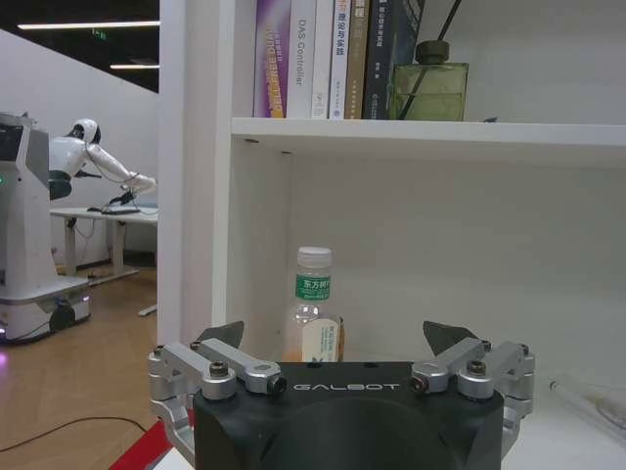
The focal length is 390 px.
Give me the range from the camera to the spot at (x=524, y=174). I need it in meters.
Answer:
0.572 m
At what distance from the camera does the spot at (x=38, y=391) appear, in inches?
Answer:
70.8 in
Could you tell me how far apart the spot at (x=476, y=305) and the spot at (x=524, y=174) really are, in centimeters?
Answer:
21.2 cm
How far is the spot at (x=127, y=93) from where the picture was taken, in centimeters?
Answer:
429.8 cm
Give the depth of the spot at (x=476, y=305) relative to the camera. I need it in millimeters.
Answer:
610 mm
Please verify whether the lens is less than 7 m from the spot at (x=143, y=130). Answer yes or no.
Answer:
Yes
